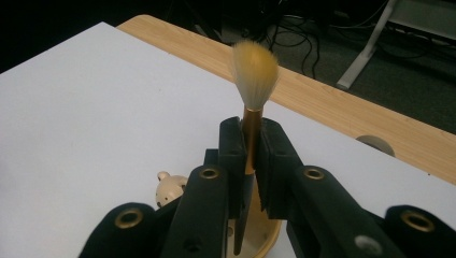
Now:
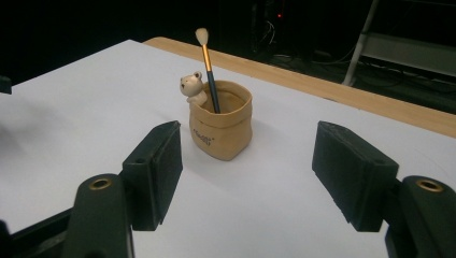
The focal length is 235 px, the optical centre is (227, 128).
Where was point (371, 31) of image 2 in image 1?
out of view
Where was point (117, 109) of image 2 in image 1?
[78, 154]
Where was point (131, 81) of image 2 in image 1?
[100, 99]
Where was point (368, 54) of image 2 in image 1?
[396, 20]
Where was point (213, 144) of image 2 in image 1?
out of view
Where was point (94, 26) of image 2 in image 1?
out of view
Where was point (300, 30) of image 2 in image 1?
out of view
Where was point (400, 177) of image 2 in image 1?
out of view
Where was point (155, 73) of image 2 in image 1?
[133, 85]
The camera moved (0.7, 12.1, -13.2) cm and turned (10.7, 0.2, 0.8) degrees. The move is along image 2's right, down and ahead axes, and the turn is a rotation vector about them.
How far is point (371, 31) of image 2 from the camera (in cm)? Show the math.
Match in image 1: out of view, so can't triangulate
Depth by eye: about 141.6 cm
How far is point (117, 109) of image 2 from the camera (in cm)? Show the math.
Match in image 1: (78, 154)
Lens distortion: small
Corrected for the turn = (78, 154) rotated by (-10.7, -0.2, -0.8) degrees = (72, 202)
Parallax in y = 202 - 109 = 93 px
Pixels from centre = 202 - 128 = 74 px
Depth = (focal length * move down - pixels from centre * move ahead) / parallax = (235 * 12.1 - 74 * (-13.2)) / 93 = (2843.5 - (-976.8)) / 93 = 3820.3 / 93 = 41.1 cm
